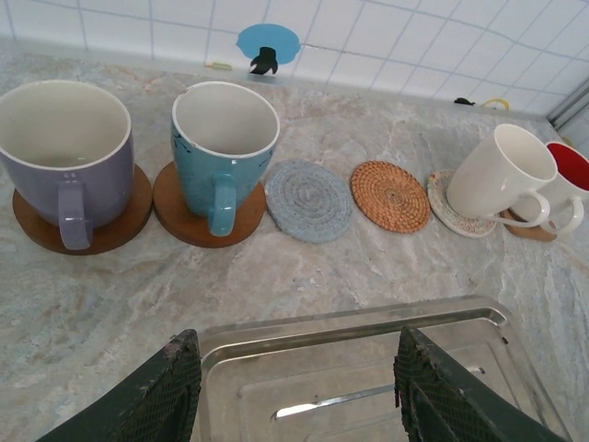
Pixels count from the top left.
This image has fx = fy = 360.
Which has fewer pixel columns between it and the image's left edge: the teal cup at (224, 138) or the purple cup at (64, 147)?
The purple cup.
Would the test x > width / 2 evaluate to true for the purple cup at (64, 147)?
No.
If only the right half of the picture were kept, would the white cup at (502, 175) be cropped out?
No.
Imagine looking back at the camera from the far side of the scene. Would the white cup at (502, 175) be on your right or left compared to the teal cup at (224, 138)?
Left.
